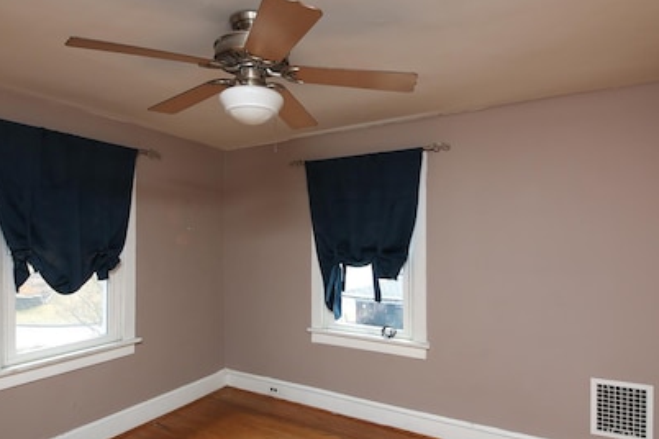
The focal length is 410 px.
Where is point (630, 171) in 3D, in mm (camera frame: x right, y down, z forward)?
(1728, -269, 2535)

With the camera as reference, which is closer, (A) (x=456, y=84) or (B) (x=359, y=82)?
(B) (x=359, y=82)

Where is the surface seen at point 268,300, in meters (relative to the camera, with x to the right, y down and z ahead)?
(-0.58, 0.75, 3.73)

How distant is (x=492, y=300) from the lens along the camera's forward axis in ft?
9.35

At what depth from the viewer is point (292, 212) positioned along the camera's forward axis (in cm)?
366

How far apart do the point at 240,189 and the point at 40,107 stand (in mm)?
1714

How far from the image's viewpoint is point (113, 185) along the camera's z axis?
294 cm

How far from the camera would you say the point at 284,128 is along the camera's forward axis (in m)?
3.44

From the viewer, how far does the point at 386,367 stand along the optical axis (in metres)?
3.18

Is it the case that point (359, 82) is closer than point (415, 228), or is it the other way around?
point (359, 82)

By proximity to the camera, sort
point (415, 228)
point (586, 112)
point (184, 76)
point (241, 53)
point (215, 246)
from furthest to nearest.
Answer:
point (215, 246) > point (415, 228) > point (586, 112) > point (184, 76) > point (241, 53)

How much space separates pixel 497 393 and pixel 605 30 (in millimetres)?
2176

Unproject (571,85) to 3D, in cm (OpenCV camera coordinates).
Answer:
(139, -77, 255)

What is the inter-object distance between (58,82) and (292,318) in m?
2.43

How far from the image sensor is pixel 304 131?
3508 mm

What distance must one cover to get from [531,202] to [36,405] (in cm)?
339

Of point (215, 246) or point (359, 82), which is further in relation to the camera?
point (215, 246)

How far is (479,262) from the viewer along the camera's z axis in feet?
9.53

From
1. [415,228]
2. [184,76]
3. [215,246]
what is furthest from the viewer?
[215,246]

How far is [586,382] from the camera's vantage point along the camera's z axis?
8.45 ft

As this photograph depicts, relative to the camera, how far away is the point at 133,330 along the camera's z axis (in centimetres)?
304

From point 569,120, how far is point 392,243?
1.35m

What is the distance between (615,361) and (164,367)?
316cm
